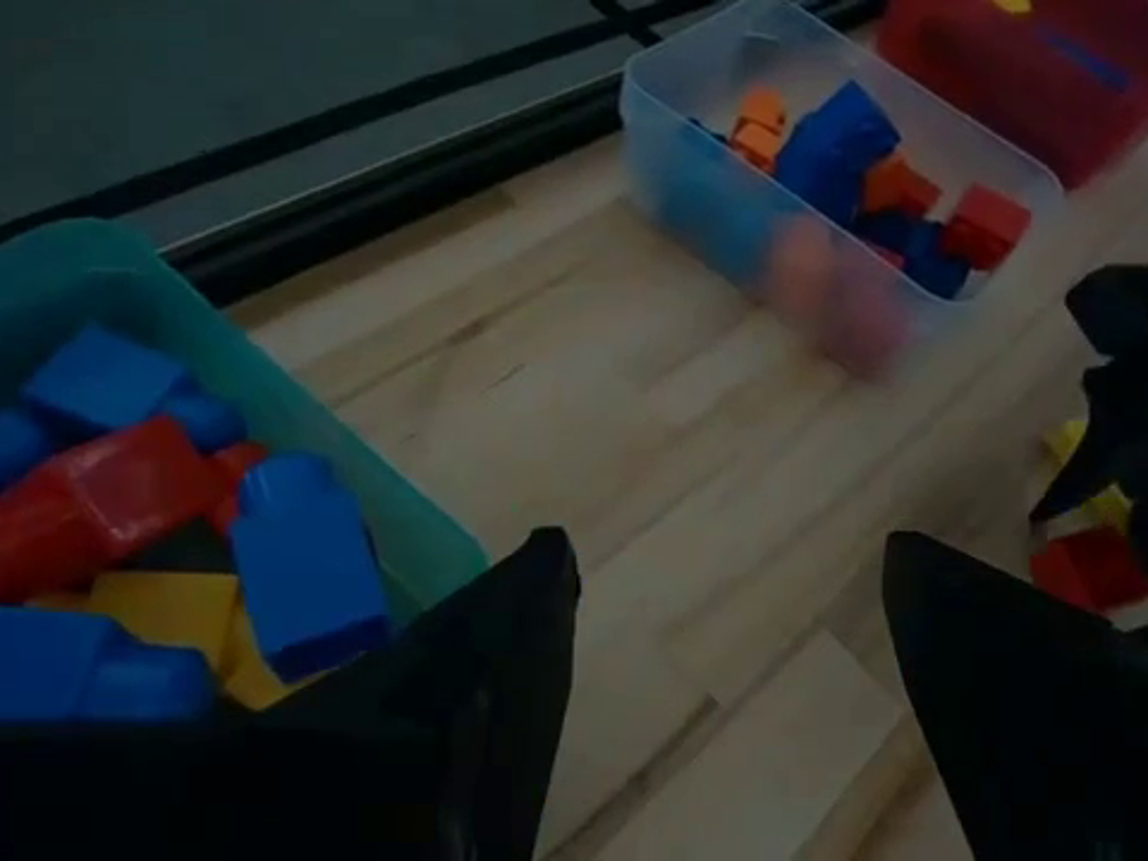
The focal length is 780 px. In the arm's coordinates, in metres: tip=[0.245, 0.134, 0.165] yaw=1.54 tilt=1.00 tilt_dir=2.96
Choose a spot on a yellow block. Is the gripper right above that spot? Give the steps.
Yellow block: pixel (173, 606)
Where the gripper would land: (583, 806)
Offset right in the image ≈ -0.124 m
Offset up in the image ≈ 0.041 m
Image right, in the arm's axes = (cos(yaw), sin(yaw)) = (cos(1.54), sin(1.54)) = (0.031, 1.000)
Image up, in the arm's axes = (-sin(yaw), cos(yaw)) = (-1.000, 0.031)
Move = offset right × image right + offset up × image up = -0.124 × (0.031, 1.000) + 0.041 × (-1.000, 0.031) = (-0.045, -0.123) m
New position = tip + move = (0.245, 0.134) + (-0.045, -0.123) = (0.200, 0.011) m
Length of the move = √((-0.045)² + (-0.123)²) = 0.131 m
Lined up (within 0.02 m)? 0.131 ≥ 0.02, so no
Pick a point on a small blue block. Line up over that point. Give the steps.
Small blue block: pixel (3, 443)
Where the gripper would land: (583, 806)
Offset right in the image ≈ -0.189 m
Offset up in the image ≈ 0.087 m
Image right, in the arm's axes = (cos(yaw), sin(yaw)) = (cos(1.54), sin(1.54)) = (0.031, 1.000)
Image up, in the arm's axes = (-sin(yaw), cos(yaw)) = (-1.000, 0.031)
Move = offset right × image right + offset up × image up = -0.189 × (0.031, 1.000) + 0.087 × (-1.000, 0.031) = (-0.093, -0.186) m
New position = tip + move = (0.245, 0.134) + (-0.093, -0.186) = (0.152, -0.052) m
Length of the move = √((-0.093)² + (-0.186)²) = 0.208 m
Lined up before moving (within 0.02 m)? 0.208 ≥ 0.02, so no
